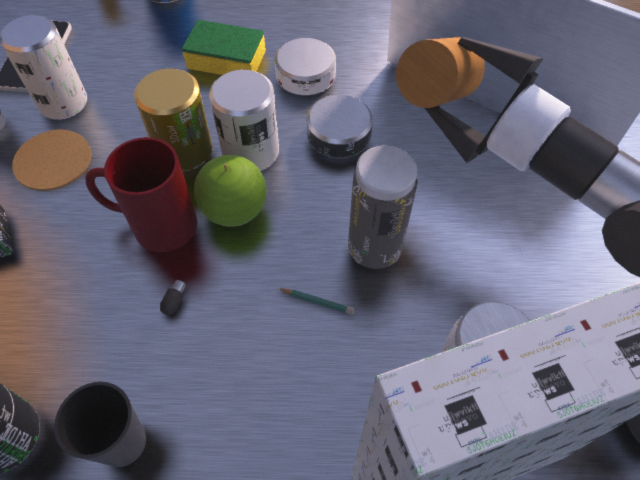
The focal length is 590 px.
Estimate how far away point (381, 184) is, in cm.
55.7
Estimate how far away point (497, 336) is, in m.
0.322
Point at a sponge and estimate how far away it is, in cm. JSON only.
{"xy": [223, 48], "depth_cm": 82.0}
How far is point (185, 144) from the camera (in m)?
0.709
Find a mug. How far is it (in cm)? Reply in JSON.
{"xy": [153, 209], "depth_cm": 62.0}
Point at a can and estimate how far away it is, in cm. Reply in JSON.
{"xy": [246, 116], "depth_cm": 66.2}
